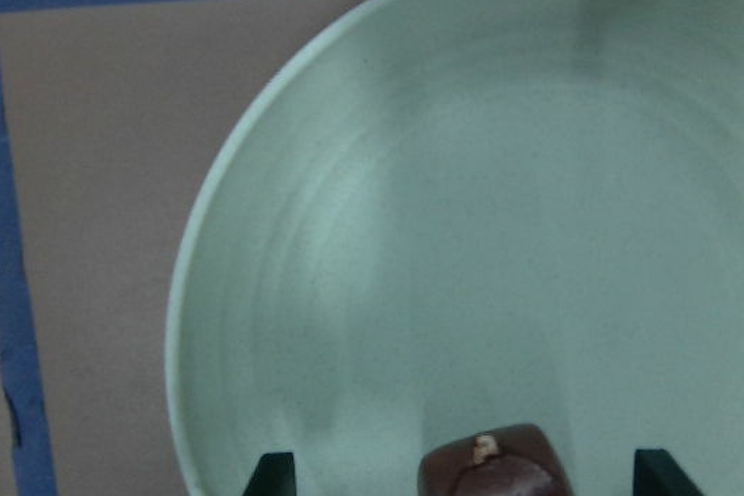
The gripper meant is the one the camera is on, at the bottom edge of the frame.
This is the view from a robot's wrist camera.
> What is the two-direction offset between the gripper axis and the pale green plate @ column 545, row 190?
right: 25mm, up: 69mm
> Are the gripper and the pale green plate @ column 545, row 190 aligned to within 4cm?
no
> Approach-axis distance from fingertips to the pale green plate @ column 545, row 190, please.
28mm
